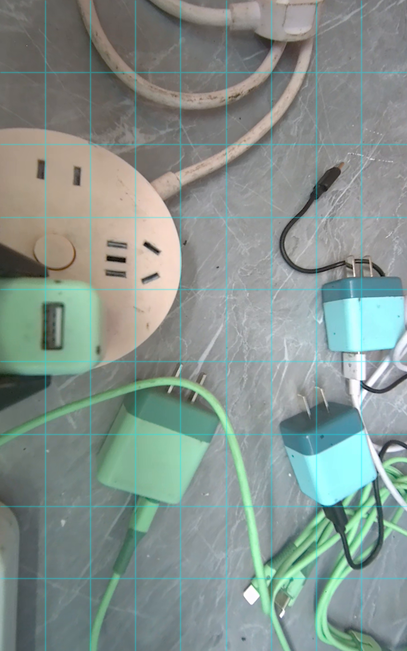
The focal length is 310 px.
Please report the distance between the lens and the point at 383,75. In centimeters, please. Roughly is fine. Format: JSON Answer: {"estimate_cm": 23}
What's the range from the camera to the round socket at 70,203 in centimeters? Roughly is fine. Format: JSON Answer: {"estimate_cm": 13}
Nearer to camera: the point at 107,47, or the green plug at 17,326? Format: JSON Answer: {"estimate": "green plug at 17,326"}
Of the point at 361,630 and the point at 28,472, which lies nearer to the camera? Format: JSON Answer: {"estimate": "point at 28,472"}
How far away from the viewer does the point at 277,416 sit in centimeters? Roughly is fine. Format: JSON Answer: {"estimate_cm": 19}
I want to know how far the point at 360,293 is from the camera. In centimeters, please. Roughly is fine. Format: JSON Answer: {"estimate_cm": 18}
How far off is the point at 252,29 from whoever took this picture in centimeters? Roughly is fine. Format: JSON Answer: {"estimate_cm": 18}
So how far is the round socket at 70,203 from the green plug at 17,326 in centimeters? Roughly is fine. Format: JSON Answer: {"estimate_cm": 7}
